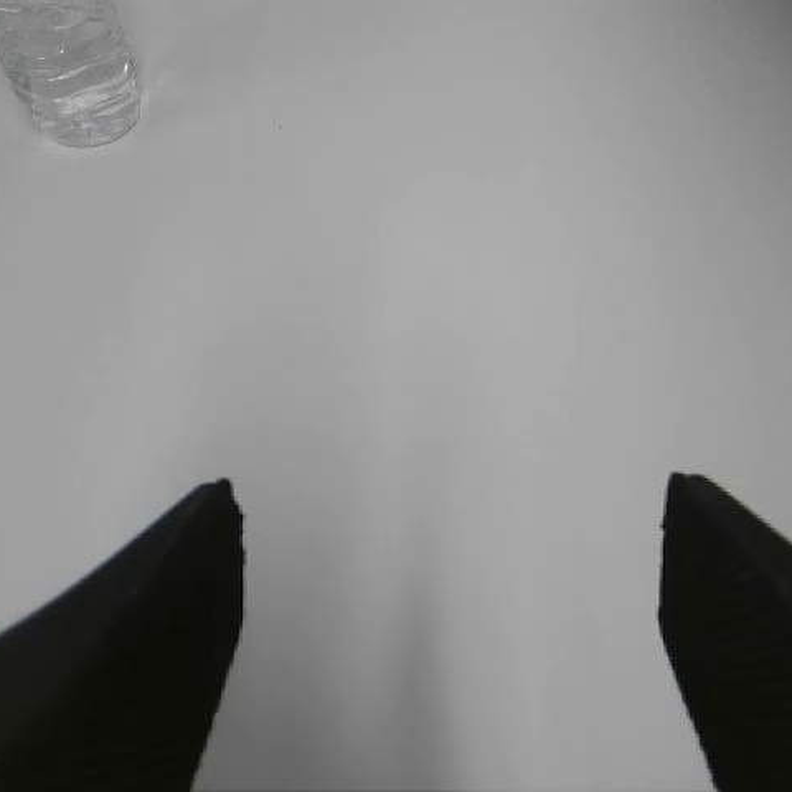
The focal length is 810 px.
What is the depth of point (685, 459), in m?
0.407
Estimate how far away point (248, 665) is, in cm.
33.7
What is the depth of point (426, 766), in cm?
32.1
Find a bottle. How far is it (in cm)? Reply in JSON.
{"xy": [66, 68], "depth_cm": 46.1}
